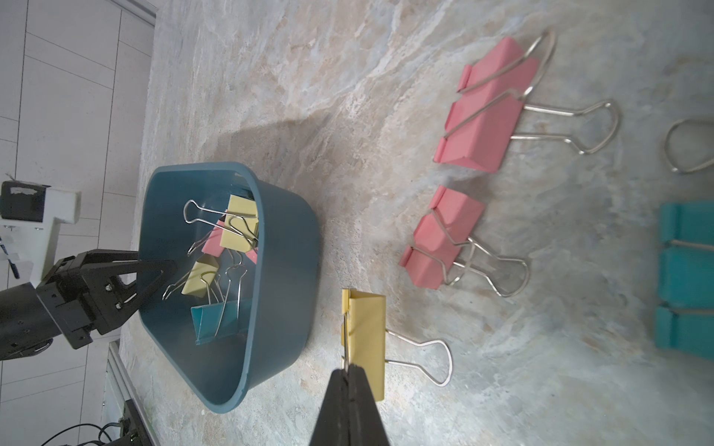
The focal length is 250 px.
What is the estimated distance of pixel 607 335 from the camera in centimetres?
10.6

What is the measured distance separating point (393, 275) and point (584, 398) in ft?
0.33

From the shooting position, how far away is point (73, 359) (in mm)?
596

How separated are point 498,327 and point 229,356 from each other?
0.22 m

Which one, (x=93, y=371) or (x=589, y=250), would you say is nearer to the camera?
(x=589, y=250)

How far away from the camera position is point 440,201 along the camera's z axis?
0.468ft

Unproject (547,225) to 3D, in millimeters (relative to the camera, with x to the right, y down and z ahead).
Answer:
(96, -5, 119)

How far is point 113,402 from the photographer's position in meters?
0.58

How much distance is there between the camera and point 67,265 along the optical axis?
25.7cm

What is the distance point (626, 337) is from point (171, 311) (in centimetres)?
37.5

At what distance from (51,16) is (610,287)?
0.88m

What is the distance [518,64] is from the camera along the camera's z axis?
4.58 inches

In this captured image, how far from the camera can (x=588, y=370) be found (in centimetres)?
10.9

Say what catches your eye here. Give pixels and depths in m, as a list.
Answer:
- yellow binder clip (367, 328): 0.124 m

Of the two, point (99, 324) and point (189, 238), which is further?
point (189, 238)

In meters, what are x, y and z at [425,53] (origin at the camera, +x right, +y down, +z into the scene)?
(0.051, -0.109, 0.160)

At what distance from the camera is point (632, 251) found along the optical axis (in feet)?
0.34

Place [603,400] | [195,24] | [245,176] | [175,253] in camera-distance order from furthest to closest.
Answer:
[195,24] > [175,253] > [245,176] > [603,400]
